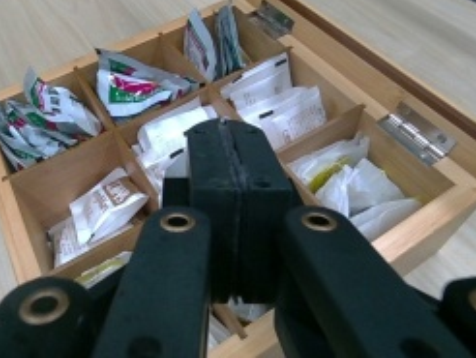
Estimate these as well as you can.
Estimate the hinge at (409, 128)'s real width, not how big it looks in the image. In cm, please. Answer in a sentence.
To fit around the hinge at (409, 128), the fingers should spread 1.9 cm.
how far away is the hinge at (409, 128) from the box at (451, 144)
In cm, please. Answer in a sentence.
The direct distance between the box at (451, 144) and the hinge at (409, 128) works out to 2.4 cm.
